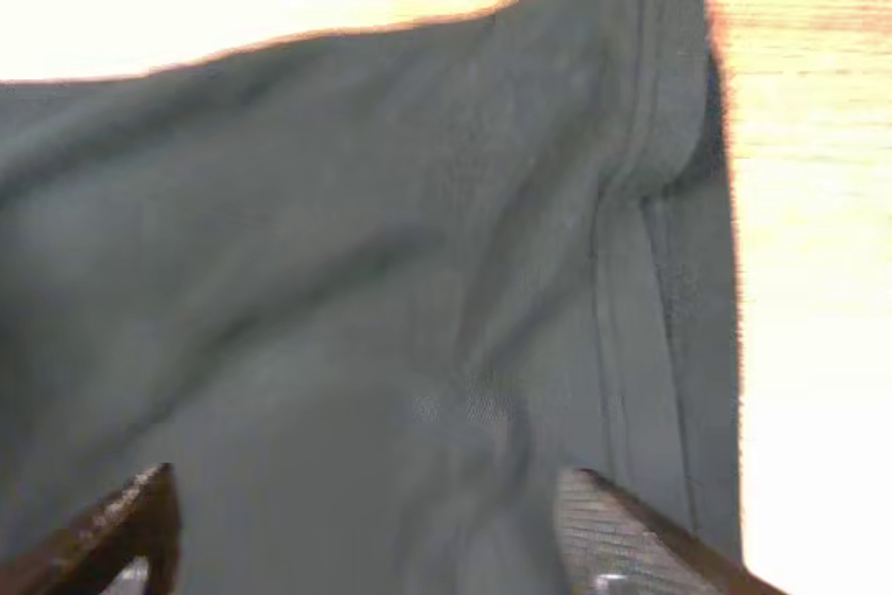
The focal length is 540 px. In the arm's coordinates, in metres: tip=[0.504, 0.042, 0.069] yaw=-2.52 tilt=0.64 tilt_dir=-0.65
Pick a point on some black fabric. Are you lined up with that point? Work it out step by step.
Black fabric: at (322, 266)
Where the gripper would land if lowered vertically: (434, 450)
Offset right in the image ≈ -0.039 m
Offset up in the image ≈ 0.061 m
Image right, in the arm's axes = (cos(yaw), sin(yaw)) = (cos(-2.52), sin(-2.52)) = (-0.813, -0.582)
Image up, in the arm's axes = (-sin(yaw), cos(yaw)) = (0.582, -0.813)
Move = offset right × image right + offset up × image up = -0.039 × (-0.813, -0.582) + 0.061 × (0.582, -0.813) = (0.067, -0.027) m
Goal = tip + move = (0.504, 0.042) + (0.067, -0.027) = (0.571, 0.015) m
Length of the move = √(0.067² + (-0.027)²) = 0.072 m
Lined up (within 0.02 m)? 0.072 ≥ 0.02, so no
